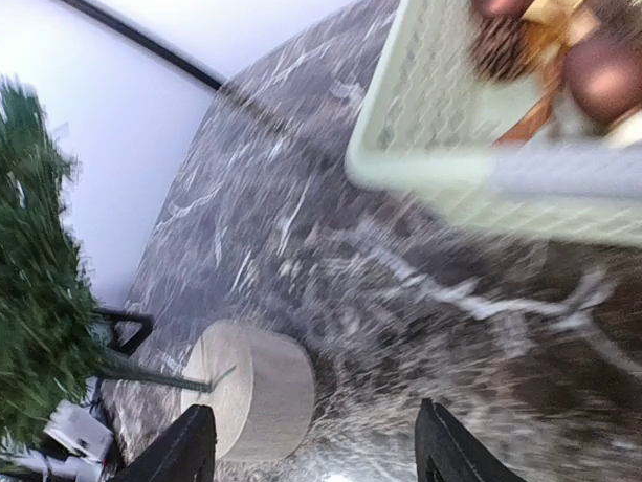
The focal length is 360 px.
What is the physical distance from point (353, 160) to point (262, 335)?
132 mm

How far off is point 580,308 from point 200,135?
0.697 meters

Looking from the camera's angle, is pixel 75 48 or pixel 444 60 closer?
pixel 444 60

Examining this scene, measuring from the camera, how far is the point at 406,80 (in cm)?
15.6

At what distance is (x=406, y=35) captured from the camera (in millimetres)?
157

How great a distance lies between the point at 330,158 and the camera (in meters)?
0.305

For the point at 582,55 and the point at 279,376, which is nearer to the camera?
the point at 582,55

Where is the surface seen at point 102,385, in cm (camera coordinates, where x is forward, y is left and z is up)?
(59.3, 44.2, -29.2)

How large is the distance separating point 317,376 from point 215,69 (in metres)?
0.750

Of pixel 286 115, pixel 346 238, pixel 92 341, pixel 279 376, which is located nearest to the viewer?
pixel 92 341

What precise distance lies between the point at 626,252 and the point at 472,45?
6.13 inches

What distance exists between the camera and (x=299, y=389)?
0.208 meters

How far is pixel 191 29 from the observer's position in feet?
2.016

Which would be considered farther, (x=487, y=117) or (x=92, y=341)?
(x=487, y=117)

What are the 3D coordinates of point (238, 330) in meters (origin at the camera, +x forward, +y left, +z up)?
(0.215, 0.051, -0.056)

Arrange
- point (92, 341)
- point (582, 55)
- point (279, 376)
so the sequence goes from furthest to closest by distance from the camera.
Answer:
point (279, 376) > point (92, 341) > point (582, 55)

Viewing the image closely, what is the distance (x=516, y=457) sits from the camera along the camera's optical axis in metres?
0.119

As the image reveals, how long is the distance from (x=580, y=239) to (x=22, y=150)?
258 millimetres

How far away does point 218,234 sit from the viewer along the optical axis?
416 millimetres

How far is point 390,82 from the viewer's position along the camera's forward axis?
150 mm

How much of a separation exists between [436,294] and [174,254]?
43.2 cm

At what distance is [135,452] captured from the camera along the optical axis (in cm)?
37.7

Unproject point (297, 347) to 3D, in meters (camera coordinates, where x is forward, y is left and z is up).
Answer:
(0.238, 0.016, -0.073)
